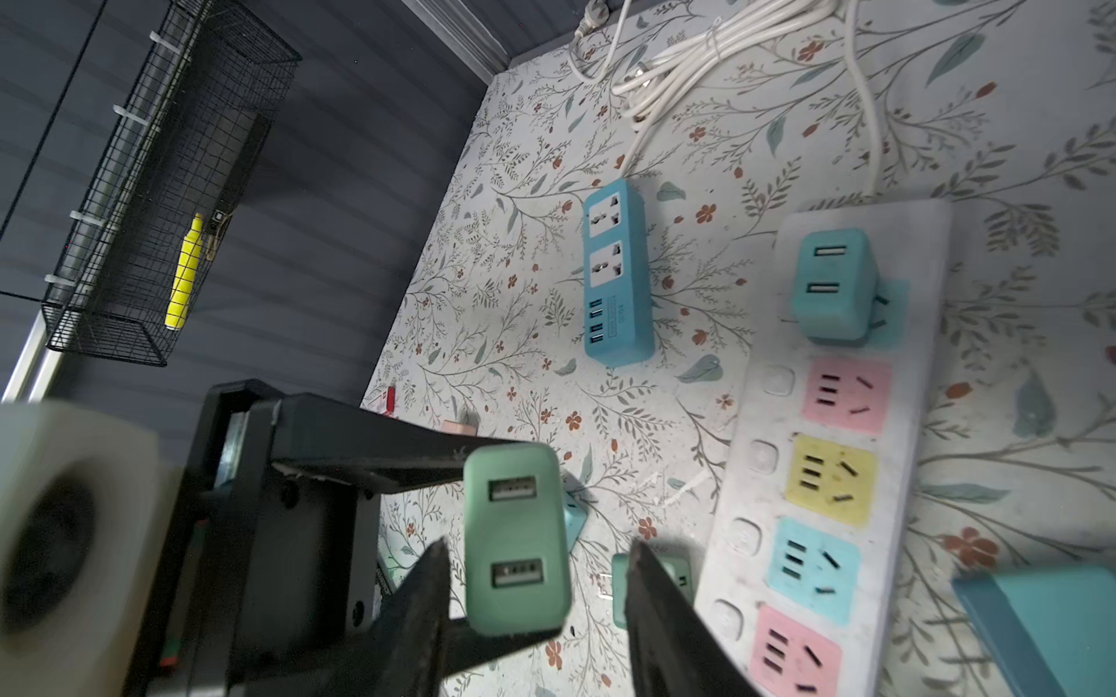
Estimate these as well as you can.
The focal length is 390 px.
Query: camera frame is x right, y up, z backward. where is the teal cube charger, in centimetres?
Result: 13.7, 2.4, -18.0
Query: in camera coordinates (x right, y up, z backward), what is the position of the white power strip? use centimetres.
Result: 17.4, -3.7, -18.5
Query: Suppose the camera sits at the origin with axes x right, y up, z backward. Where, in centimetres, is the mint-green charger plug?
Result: -0.5, -4.7, -9.5
